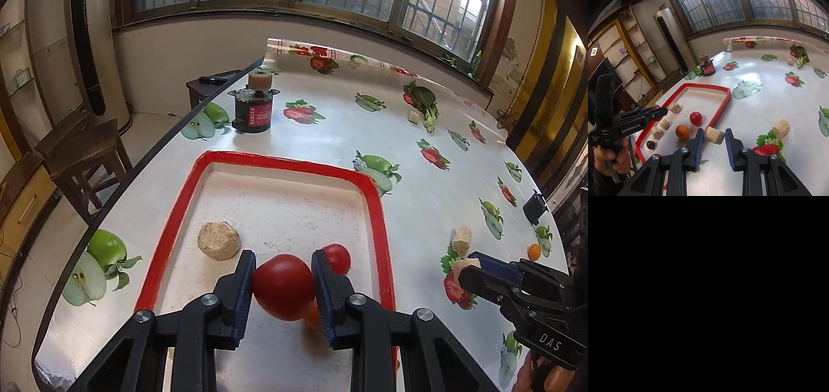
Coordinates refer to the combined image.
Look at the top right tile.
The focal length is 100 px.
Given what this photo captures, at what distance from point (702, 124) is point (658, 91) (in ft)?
5.601

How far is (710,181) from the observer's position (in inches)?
5.27

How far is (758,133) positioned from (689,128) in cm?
17.1

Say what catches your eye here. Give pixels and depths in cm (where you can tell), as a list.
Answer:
- leafy green vegetable [800,58]
- tabletop [759,107]: 21.5 cm
- pale block [714,137]: 10.8 cm
- smaller tomato [696,118]: 23.1 cm
- dark round fruit [650,145]: 22.3 cm

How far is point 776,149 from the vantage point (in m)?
0.132

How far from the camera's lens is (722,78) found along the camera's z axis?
364mm

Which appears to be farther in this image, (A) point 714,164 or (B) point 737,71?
(B) point 737,71

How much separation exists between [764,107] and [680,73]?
1.546 m

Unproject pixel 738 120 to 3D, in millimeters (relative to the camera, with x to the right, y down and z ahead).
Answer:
(68, 51, 215)

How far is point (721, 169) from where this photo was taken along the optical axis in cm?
14.8

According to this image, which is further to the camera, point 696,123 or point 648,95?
point 648,95

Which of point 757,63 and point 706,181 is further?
point 757,63

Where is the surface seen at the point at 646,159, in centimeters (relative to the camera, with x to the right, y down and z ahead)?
(-18.9, 17.5, 20.6)

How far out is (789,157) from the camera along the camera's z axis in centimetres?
10.8

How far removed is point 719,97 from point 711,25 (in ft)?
5.976

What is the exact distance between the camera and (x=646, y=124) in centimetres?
13.1

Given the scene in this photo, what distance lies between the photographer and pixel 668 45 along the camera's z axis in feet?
5.346

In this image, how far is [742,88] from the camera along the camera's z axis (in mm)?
286
